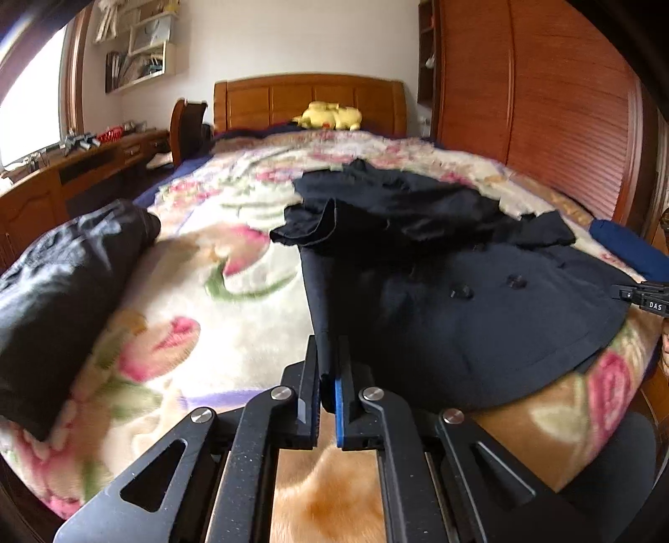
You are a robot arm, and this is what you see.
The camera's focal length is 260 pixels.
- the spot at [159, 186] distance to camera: 0.654 m
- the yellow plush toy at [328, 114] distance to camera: 1.388 m
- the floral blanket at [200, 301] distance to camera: 0.235 m
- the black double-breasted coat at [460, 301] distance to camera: 0.218 m
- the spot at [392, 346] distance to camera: 0.178 m
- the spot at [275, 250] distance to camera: 0.321 m
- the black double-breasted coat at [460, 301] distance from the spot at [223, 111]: 1.879 m
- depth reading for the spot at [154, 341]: 0.184 m
